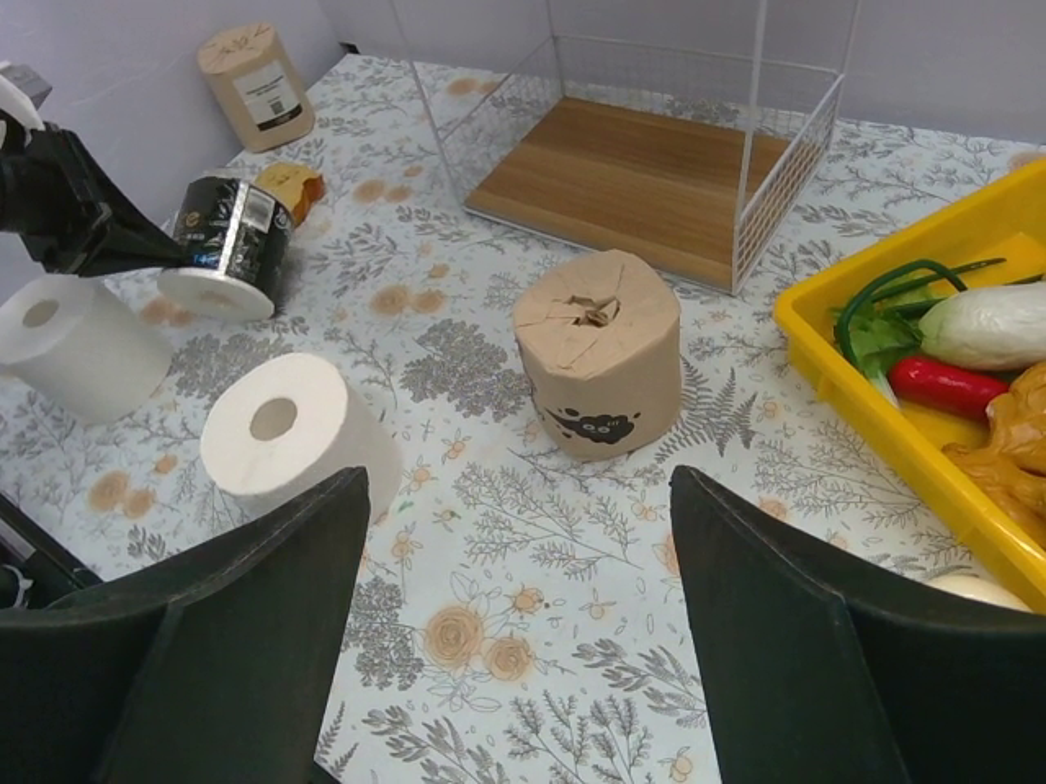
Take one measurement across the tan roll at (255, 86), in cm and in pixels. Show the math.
Real size ≈ 9.9 cm
Edge pixels: (221, 105), (293, 67)
Size in the image = sqrt((293 - 221)^2 + (105 - 67)^2) = 81 px
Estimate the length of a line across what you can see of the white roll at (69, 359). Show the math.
Real size ≈ 10.9 cm
Edge pixels: (45, 396), (113, 294)
Size in the image = sqrt((113 - 45)^2 + (396 - 294)^2) = 123 px
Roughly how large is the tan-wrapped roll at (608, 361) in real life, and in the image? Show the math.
Real size ≈ 14.0 cm
Edge pixels: (578, 257), (634, 448)
Size in the image = sqrt((634 - 578)^2 + (448 - 257)^2) = 199 px
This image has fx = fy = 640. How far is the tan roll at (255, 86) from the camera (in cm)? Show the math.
Distance = focal length * real size / size in the image = 640 * 9.9 / 81 = 78.2 cm
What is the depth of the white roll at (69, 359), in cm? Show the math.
Distance = focal length * real size / size in the image = 640 * 10.9 / 123 = 56.7 cm
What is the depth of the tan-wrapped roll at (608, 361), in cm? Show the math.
Distance = focal length * real size / size in the image = 640 * 14.0 / 199 = 45.0 cm
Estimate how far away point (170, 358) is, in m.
0.640
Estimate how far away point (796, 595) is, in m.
0.080
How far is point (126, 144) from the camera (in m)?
0.747
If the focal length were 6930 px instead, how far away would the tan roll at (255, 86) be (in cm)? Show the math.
Distance = focal length * real size / size in the image = 6930 * 9.9 / 81 = 847.0 cm
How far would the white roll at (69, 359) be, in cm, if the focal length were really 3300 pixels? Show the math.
Distance = focal length * real size / size in the image = 3300 * 10.9 / 123 = 292.4 cm
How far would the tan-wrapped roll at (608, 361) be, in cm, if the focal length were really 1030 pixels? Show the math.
Distance = focal length * real size / size in the image = 1030 * 14.0 / 199 = 72.5 cm
